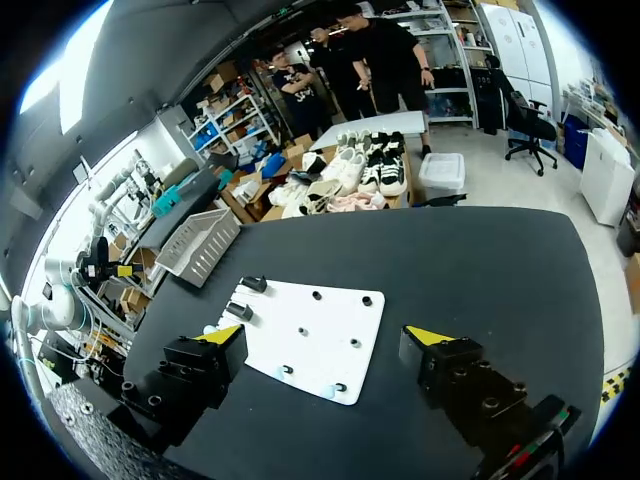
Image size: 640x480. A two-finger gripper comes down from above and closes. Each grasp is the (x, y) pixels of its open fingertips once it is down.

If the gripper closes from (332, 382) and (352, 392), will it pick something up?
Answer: Yes

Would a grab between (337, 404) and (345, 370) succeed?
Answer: Yes

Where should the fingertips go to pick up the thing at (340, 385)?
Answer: [[336, 398], [348, 376]]

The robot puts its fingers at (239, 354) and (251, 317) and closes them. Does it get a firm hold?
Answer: No

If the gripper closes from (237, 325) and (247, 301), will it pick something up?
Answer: Yes

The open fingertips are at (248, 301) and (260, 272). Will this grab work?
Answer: Yes

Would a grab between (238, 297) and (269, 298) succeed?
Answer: No

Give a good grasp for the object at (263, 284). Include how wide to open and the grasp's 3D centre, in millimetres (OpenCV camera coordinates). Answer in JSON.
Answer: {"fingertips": [[242, 287], [274, 286]], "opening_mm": 84, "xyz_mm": [-127, 68, 383]}

